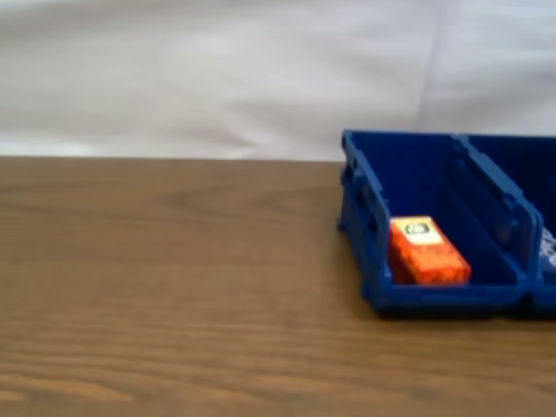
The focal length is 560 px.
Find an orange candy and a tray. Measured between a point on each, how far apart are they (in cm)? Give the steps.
Orange candy: at (428, 249), depth ≈ 37.8 cm
Tray: at (447, 297), depth ≈ 36.5 cm
Difference in the image plane ≈ 3.3 cm
Depth difference = 37.8 − 36.5 = 1.3 cm
Straight-line distance = √(difference in the image plane² + depth difference²) = √(3.3² + 1.3²) = 3.5 cm
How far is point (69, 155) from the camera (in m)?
0.601
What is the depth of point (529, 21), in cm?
52.6
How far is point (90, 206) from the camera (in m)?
0.508
